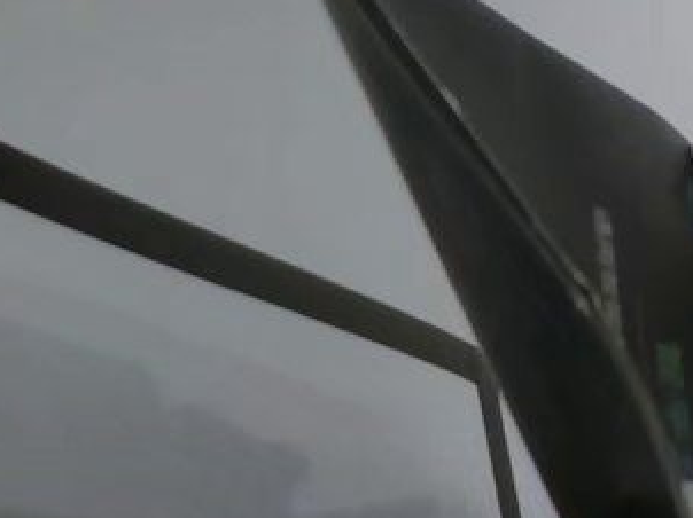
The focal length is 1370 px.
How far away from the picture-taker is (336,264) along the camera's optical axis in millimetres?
433

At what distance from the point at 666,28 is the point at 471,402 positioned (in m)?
0.512

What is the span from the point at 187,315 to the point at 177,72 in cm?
7.5

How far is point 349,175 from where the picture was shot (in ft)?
1.516

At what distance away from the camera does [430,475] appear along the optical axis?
0.443 metres

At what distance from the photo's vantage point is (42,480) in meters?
0.297

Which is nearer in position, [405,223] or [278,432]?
[278,432]

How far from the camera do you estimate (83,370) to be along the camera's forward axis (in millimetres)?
317

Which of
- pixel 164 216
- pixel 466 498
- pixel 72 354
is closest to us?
pixel 72 354

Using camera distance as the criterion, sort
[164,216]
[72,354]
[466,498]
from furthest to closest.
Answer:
[466,498] → [164,216] → [72,354]

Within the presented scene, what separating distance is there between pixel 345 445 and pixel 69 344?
0.114m

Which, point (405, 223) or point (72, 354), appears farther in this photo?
point (405, 223)

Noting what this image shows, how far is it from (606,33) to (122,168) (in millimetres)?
509

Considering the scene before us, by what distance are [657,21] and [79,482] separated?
690 mm

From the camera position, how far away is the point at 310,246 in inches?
16.65

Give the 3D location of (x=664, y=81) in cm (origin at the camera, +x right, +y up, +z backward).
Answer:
(20.2, 11.3, -88.2)

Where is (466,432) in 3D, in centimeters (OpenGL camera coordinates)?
(4.2, -6.0, -47.5)

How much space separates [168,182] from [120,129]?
0.80 inches

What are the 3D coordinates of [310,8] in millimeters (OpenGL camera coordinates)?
(-12, 87, -477)

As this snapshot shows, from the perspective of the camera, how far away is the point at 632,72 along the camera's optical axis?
0.824 m

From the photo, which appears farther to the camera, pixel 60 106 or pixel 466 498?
pixel 466 498

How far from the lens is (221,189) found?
38.9 centimetres

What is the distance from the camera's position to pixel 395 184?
49.0 centimetres
